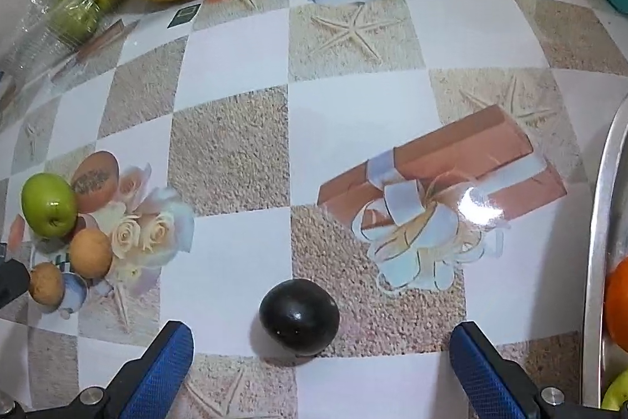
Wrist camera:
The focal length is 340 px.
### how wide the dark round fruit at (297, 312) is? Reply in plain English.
It measures about 1.1 in.

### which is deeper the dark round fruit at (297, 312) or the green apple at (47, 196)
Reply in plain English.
Farther: the green apple

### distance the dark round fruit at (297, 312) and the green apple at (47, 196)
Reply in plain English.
About 6.2 in apart.

